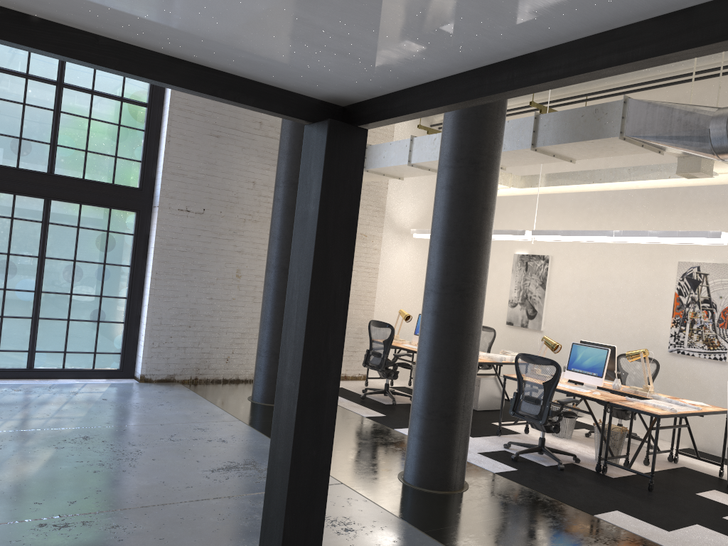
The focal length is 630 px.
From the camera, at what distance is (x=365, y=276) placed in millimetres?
10085

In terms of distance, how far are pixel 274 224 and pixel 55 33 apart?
19.9ft

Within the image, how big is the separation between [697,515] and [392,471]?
258 cm

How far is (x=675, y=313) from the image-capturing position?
26.7 ft

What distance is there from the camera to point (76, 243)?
790cm

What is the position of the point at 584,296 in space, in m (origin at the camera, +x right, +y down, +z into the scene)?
(3.26, 0.21, 9.33)

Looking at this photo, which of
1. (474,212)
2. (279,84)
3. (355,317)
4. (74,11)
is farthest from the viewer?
(355,317)

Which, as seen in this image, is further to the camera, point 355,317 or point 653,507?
point 355,317

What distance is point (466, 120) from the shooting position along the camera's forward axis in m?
5.17

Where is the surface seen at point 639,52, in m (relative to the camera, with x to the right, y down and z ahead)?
(0.56, -0.47, 1.29)

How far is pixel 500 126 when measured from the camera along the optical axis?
5246 millimetres

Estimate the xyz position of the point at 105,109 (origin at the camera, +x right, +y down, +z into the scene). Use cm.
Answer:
(-328, -220, 799)

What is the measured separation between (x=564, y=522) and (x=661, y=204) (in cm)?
527

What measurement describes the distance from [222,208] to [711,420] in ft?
22.3

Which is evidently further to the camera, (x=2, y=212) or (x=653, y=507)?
(x=2, y=212)

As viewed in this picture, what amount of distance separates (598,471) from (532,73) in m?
5.66

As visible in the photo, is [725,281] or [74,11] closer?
[74,11]

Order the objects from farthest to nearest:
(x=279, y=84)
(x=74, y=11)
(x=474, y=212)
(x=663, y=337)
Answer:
(x=663, y=337) > (x=474, y=212) > (x=279, y=84) > (x=74, y=11)

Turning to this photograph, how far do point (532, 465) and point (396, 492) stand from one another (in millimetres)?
1889

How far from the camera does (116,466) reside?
4.94 meters

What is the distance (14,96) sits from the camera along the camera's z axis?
7.42 meters

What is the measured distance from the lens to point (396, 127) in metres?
10.2

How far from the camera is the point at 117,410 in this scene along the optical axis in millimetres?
6635
